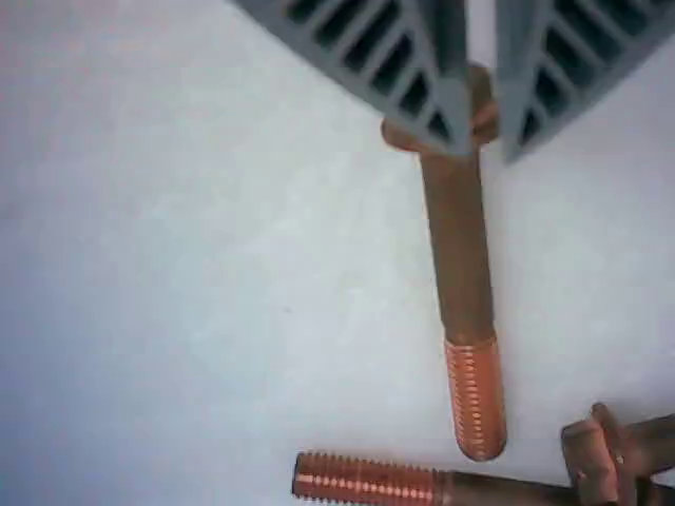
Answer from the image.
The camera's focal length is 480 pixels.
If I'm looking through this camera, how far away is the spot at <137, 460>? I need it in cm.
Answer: Somewhere near 15.4 cm.
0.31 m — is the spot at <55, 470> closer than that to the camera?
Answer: yes
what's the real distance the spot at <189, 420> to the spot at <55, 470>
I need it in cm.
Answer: About 4.6 cm.
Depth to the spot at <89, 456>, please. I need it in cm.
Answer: 15.5 cm, roughly.
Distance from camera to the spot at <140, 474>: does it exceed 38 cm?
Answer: no
